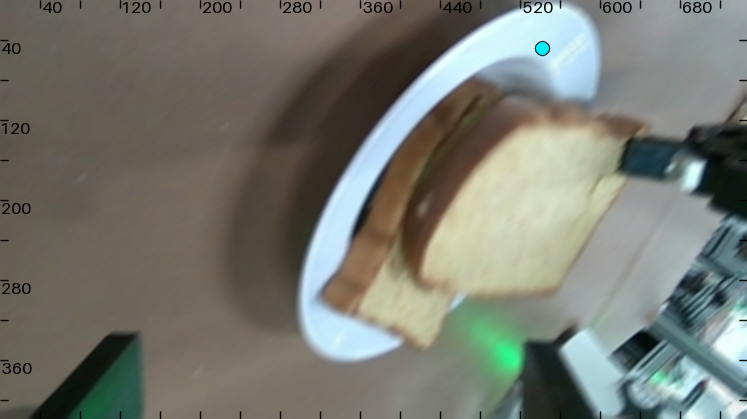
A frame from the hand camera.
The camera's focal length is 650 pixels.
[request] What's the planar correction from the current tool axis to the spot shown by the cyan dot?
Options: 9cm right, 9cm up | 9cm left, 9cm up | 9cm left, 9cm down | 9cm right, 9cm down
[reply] 9cm right, 9cm up
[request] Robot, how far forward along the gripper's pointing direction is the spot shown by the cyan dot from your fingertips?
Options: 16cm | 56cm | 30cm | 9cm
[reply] 16cm
